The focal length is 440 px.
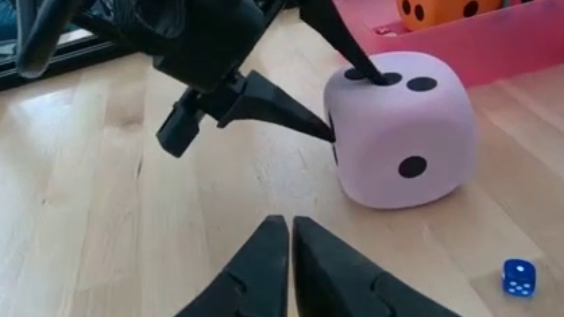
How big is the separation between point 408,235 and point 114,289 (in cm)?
19.3

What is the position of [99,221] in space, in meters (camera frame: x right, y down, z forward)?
(-0.145, 0.050, 0.338)

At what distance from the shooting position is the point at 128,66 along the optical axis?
1.887ft

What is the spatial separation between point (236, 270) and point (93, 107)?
48.3 cm

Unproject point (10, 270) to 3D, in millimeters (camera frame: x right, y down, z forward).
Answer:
(-203, 84, 312)

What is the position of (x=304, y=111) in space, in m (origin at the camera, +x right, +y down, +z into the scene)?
(0.015, -0.033, 0.306)

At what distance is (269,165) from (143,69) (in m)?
0.289

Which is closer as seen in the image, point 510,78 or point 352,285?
point 352,285

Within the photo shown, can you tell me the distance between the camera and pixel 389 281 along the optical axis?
0.237ft

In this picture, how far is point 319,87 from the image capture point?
0.442 m

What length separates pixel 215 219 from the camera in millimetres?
319

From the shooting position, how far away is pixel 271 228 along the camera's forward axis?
9.7 cm

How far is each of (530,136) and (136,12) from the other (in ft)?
0.944

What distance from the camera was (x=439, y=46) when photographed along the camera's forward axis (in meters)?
0.361

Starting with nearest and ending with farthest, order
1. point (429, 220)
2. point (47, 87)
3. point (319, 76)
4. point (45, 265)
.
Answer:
point (429, 220) → point (45, 265) → point (319, 76) → point (47, 87)

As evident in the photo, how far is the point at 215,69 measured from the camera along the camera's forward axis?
0.219m

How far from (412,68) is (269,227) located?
216 millimetres

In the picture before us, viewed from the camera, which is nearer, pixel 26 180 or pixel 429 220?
pixel 429 220

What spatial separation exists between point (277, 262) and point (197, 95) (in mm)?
228

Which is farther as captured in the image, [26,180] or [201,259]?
[26,180]

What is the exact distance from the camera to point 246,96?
0.287m

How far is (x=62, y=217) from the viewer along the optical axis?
13.78 inches

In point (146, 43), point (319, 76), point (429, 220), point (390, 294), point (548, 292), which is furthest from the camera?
point (319, 76)
